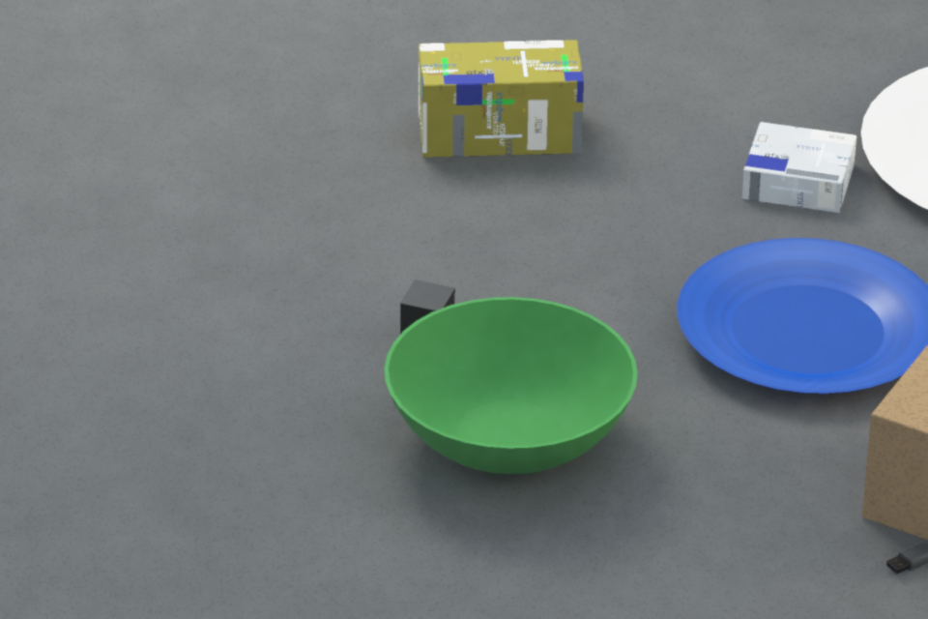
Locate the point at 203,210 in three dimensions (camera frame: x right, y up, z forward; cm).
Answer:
(-20.8, 7.9, 307.4)

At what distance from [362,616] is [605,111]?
2.210 ft

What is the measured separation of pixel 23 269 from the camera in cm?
300.6

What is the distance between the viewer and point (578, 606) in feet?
8.797

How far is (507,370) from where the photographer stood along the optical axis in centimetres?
287.9

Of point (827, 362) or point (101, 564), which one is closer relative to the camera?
point (101, 564)

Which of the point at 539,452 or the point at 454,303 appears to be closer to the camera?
the point at 539,452

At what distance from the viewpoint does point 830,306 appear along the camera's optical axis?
9.739ft

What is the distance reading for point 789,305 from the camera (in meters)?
2.969

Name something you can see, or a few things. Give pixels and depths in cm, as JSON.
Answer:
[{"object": "plate", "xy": [806, 314], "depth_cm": 295.9}, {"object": "bowl", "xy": [510, 382], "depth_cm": 287.7}]

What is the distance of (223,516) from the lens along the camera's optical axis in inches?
108.61

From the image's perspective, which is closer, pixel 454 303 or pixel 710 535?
pixel 710 535

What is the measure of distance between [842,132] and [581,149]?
0.218 m

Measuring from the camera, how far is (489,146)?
10.288 ft

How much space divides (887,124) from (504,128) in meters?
0.317

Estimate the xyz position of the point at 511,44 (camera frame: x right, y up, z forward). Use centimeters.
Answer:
(3.9, 21.7, 315.0)

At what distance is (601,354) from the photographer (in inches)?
112.26

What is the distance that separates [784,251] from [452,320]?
298 millimetres
